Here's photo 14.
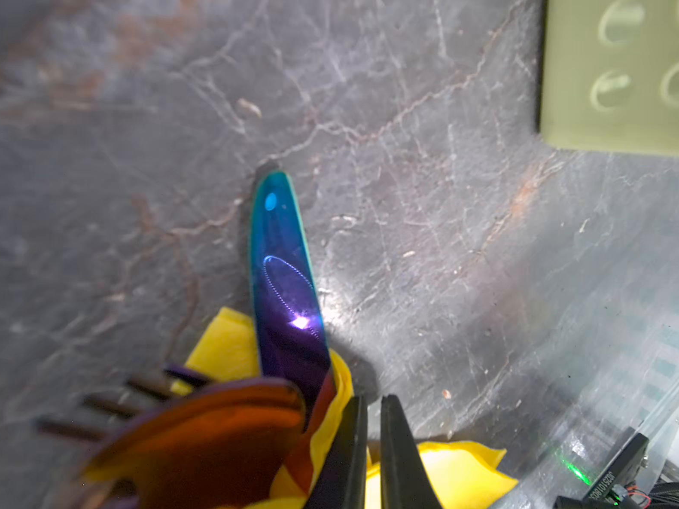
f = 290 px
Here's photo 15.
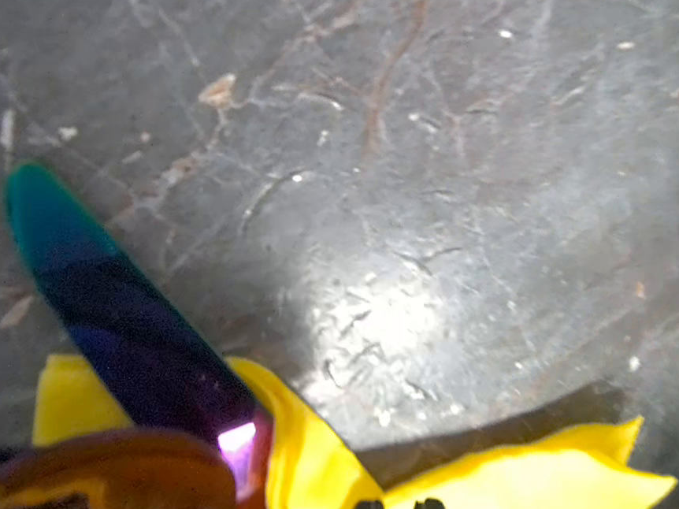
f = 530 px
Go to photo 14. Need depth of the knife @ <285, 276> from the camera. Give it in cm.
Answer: ~7.0 centimetres
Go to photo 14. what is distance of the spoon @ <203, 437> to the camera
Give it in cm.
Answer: ~6.9 centimetres
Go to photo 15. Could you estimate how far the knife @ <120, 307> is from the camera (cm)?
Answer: ~9.1 centimetres
